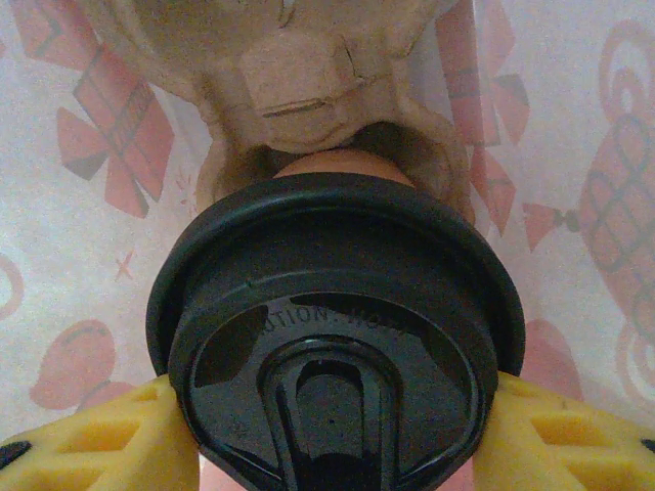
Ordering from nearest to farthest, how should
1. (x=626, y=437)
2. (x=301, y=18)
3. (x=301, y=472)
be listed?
(x=626, y=437) → (x=301, y=472) → (x=301, y=18)

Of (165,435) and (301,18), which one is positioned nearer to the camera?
(165,435)

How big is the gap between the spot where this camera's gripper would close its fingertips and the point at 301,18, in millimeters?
105

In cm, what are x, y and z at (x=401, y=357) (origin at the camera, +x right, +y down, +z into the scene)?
(1.3, 2.0, 7.3)

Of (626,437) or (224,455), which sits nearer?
(626,437)

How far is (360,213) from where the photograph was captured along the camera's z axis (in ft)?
0.253

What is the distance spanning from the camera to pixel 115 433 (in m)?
0.071

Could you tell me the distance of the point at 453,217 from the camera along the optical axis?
78mm

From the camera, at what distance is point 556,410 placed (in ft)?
0.235

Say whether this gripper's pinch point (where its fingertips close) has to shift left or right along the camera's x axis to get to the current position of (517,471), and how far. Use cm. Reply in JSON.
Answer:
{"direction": "right", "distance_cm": 2.6}

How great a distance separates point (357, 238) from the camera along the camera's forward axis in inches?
2.83

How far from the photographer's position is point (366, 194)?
2.93 inches

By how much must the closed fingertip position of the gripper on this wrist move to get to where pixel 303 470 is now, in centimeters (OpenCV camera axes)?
(-0.7, 1.3, -0.7)

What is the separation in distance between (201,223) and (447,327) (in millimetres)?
50

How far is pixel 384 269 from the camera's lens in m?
0.067

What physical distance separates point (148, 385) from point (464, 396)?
6.5 cm

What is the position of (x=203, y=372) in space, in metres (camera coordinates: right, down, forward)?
(-0.024, 0.024, 0.076)

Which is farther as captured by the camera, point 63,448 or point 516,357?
point 516,357

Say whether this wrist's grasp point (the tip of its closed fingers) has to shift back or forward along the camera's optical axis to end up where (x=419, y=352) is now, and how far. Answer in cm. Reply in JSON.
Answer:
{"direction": "back", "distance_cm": 2.1}

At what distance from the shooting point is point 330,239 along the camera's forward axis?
0.071m

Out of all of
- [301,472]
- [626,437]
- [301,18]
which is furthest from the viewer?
[301,18]

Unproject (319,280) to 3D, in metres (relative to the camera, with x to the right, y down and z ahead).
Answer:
(-0.001, 0.006, 0.065)

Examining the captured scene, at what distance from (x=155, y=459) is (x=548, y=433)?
2.61 inches

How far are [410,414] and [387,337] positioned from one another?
20mm

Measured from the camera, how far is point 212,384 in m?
0.077

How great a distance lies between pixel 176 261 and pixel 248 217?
0.018 meters
